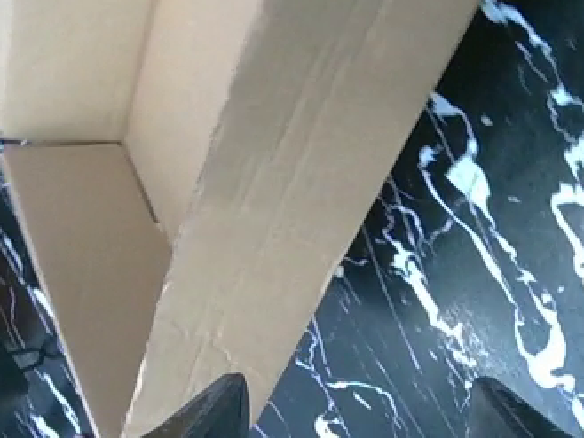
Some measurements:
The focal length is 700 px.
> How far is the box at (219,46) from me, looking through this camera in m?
0.302 m
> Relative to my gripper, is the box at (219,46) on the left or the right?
left
